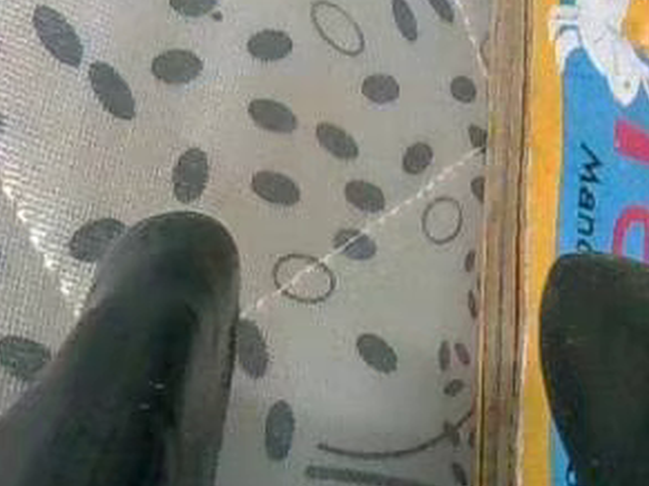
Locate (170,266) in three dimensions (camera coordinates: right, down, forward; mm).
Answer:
(-17, 3, 102)

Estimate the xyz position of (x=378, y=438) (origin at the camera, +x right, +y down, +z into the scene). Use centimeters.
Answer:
(0.8, 2.8, 13.0)

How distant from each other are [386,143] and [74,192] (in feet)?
0.170

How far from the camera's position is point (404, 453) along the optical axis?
13.2cm

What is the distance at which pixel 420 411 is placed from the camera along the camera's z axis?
136 mm

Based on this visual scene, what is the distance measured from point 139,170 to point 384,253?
40 mm

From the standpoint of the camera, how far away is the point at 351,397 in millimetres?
129

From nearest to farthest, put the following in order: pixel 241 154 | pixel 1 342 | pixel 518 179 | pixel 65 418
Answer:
pixel 65 418, pixel 1 342, pixel 241 154, pixel 518 179

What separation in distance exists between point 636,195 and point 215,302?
101 millimetres

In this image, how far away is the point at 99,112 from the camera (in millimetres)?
115

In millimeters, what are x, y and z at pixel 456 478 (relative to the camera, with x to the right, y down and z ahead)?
(20, 35, 137)

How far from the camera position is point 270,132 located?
0.130m

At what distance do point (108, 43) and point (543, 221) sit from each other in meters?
0.079

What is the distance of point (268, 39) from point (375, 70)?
20 millimetres

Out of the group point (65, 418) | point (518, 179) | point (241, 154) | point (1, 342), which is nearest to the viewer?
point (65, 418)

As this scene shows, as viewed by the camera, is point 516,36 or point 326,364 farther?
point 516,36

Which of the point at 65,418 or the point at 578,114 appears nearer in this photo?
the point at 65,418

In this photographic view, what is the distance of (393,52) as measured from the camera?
146 millimetres

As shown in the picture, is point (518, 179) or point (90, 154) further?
point (518, 179)

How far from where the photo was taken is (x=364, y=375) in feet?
0.430

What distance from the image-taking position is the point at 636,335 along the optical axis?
0.078 meters

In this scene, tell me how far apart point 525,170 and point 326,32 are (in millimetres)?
43

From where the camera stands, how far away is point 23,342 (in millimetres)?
104
